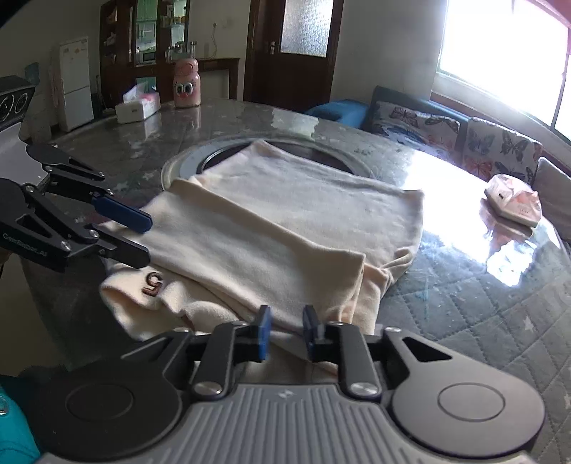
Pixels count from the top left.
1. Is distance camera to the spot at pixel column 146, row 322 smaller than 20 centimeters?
Yes.
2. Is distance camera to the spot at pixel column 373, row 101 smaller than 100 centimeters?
No.
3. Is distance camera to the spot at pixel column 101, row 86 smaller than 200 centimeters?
No.
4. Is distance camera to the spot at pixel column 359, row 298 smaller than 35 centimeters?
Yes.
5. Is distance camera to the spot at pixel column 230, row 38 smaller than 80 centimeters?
No.
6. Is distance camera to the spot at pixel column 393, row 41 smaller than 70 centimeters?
No.
